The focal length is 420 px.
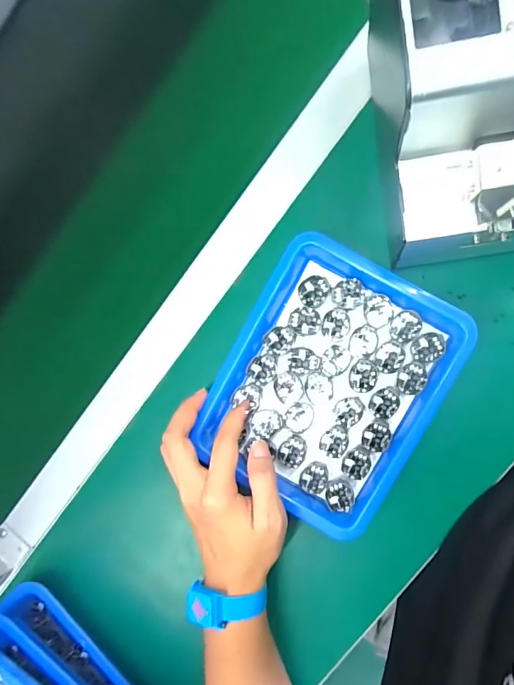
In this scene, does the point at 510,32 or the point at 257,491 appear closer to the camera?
the point at 510,32

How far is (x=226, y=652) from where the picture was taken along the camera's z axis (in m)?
0.322

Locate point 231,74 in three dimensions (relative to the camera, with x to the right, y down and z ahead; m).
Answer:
(-0.017, -0.235, 0.421)

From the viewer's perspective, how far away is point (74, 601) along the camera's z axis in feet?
1.420

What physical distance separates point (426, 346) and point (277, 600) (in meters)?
0.269

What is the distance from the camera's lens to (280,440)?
1.189 feet

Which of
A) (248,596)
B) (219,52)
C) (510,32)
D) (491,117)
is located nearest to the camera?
(510,32)

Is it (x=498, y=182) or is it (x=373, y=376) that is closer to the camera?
(x=498, y=182)

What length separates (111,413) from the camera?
1.465 ft

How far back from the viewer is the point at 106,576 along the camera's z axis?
0.443 metres

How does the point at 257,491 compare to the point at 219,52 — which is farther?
the point at 219,52

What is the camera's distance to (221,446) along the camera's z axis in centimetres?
33.1

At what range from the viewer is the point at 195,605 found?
32.2 cm

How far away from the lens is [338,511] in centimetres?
34.4

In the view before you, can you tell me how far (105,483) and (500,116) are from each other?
451mm

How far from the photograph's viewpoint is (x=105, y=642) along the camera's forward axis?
432 millimetres

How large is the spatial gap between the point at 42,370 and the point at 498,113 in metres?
0.470

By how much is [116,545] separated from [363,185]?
0.433 m

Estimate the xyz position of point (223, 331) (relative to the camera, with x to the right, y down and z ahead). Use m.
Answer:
(-0.027, -0.006, 0.408)

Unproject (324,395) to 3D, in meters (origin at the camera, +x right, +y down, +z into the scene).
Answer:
(0.061, 0.049, 0.358)

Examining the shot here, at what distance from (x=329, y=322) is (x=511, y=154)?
0.172 metres

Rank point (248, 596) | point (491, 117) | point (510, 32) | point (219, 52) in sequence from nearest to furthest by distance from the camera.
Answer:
point (510, 32) → point (491, 117) → point (248, 596) → point (219, 52)

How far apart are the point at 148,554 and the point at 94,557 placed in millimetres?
56
